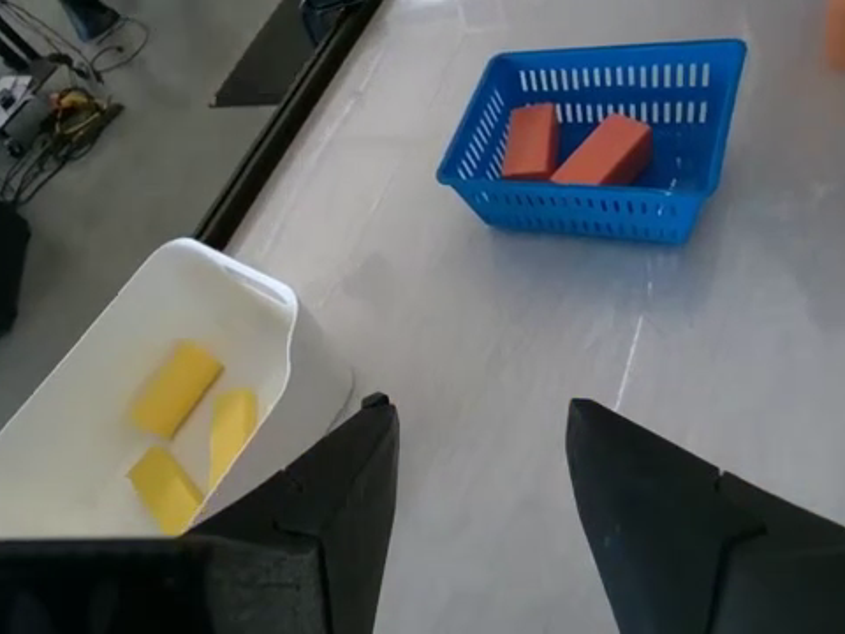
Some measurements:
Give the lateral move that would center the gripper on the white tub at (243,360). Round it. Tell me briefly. 0.14m to the left, more or less.
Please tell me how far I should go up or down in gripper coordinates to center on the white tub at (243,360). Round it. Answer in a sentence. Shift 0.10m down.
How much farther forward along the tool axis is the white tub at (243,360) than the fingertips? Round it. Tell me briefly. Roughly 0.26m ahead of the tips.
